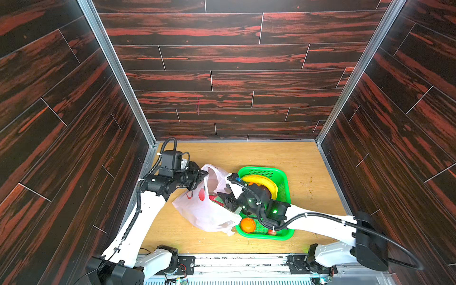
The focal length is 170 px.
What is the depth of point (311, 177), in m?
1.042
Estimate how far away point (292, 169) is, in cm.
105.7
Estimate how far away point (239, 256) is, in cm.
78.6
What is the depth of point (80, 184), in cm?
65.5
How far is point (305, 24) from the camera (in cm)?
72.0
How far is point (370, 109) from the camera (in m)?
0.806
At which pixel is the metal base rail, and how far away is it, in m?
(213, 269), 0.754 m
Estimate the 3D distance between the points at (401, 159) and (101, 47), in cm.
132.1
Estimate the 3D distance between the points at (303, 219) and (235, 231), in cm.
35.2
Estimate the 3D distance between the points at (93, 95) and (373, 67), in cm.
126.2
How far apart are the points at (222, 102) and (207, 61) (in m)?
0.231
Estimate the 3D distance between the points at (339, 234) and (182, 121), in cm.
98.2
